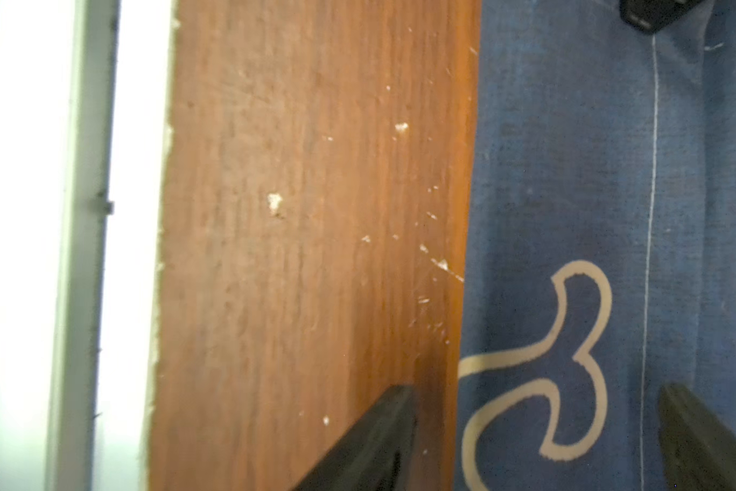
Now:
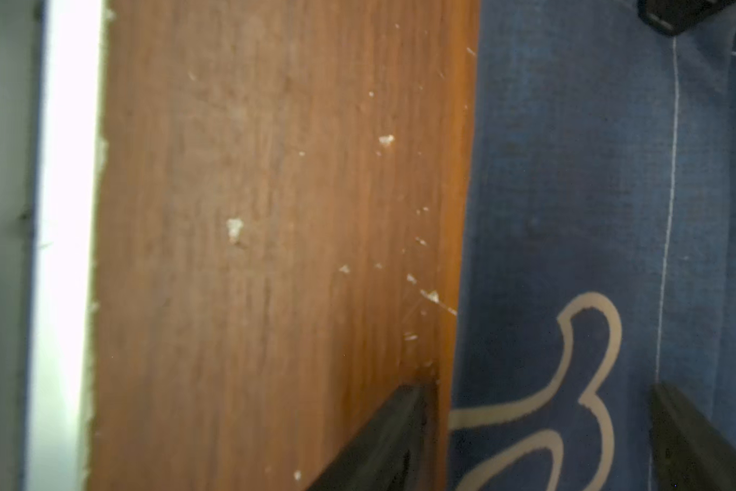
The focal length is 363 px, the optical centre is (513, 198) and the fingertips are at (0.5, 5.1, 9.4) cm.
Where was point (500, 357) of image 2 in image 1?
[502, 309]
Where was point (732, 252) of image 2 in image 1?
[709, 224]
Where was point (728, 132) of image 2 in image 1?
[703, 118]
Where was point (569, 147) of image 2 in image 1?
[559, 129]
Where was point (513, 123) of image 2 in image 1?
[510, 107]
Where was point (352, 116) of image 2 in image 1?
[372, 107]
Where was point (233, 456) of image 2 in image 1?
[272, 400]
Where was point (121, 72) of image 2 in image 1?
[185, 71]
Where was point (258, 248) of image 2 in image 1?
[294, 219]
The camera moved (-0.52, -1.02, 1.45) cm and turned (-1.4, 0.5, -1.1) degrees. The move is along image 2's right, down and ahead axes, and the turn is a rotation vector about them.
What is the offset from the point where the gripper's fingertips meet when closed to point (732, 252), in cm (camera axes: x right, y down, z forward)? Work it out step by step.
In image 1: (709, 224)
Lens distortion: small
Corrected for the turn = (709, 224) rotated by (1.4, -0.5, 1.1) degrees = (704, 219)
Disparity in y = 219 − 252 = -33 px
Pixels from centre = 219 − 198 = 21 px
Depth = (focal length × move down − pixels from centre × move ahead) ÷ disparity = (363 × (-1.02) − 21 × 1.45) ÷ (-33) = (-370.26 − 30.45) ÷ (-33) = -400.71 ÷ (-33) = 12.1 cm
Right of the camera = (x − centre x) × depth ÷ focal length = (732 − 513) × 12.1 ÷ 363 = 7.3 cm
Down from the camera = (y − centre y) × depth ÷ focal length = (252 − 198) × 12.1 ÷ 363 = 1.8 cm
From the fingertips = (right, down, depth) − fingertips = (7.3, 1.8, 12.1) − (0.5, 5.1, 9.4) = (6.8, -3.3, 2.7) cm
Between the fingers? no
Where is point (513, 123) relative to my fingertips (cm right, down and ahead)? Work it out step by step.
In image 1: (510, 107)
Lens distortion: small, but non-square pixels can throw off triangulation
Estimated depth ≈ 10.6 cm
Right of the camera ≈ 0.0 cm
Down from the camera ≈ -2.0 cm
From the fingertips = (right, down, depth) − fingertips = (0.0, -2.0, 10.6) − (0.5, 5.1, 9.4) = (-0.5, -7.1, 1.2) cm
Between the fingers? no
